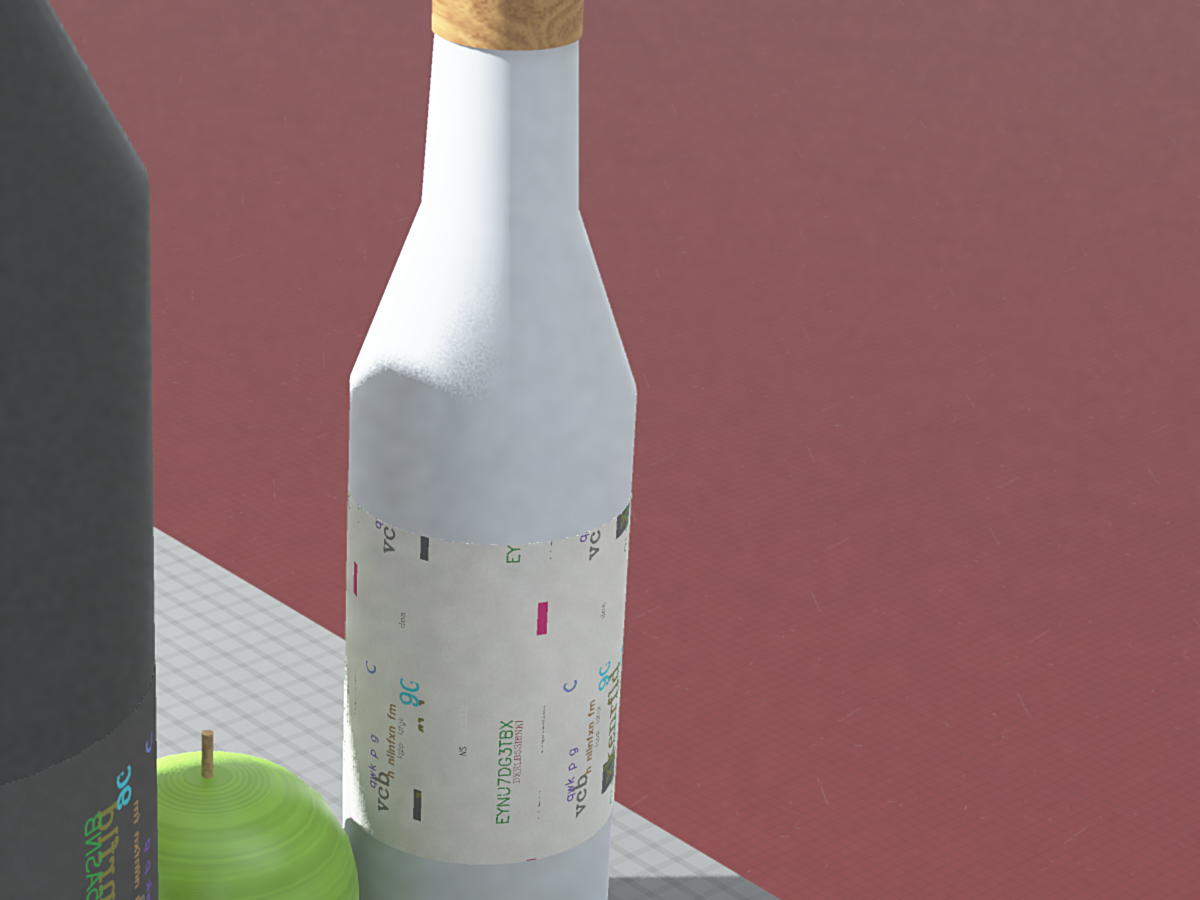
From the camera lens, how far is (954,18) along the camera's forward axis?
5.04 m

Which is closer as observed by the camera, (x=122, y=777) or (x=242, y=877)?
(x=122, y=777)

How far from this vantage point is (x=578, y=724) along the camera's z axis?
62.1cm

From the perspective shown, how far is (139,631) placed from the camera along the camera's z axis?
438 millimetres

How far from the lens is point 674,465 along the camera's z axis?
3180 mm

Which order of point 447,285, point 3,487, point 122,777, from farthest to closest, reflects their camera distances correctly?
point 447,285 > point 122,777 > point 3,487

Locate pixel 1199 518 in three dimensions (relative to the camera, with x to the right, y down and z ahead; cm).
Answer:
(63.7, 7.3, 311.7)

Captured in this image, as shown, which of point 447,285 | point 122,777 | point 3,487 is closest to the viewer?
point 3,487

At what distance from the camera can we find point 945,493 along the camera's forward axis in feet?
10.32

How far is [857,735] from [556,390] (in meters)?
2.08

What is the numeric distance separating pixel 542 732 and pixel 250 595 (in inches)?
9.12

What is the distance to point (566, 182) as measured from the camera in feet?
1.93

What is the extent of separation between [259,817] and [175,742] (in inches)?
5.81

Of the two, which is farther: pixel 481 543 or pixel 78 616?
pixel 481 543

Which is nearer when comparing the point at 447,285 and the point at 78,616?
the point at 78,616

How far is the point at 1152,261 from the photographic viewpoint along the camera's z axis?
3.89 metres

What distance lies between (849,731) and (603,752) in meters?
2.03

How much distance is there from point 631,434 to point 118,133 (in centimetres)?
21.0

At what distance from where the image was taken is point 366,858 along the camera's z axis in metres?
0.64

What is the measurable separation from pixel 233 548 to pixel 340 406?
0.39 meters

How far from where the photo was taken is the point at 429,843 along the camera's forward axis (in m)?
0.62

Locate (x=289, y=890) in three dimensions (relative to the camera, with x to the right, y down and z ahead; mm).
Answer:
(-64, 90, 602)

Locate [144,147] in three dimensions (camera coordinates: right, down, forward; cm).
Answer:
(-64.3, -42.7, 414.0)
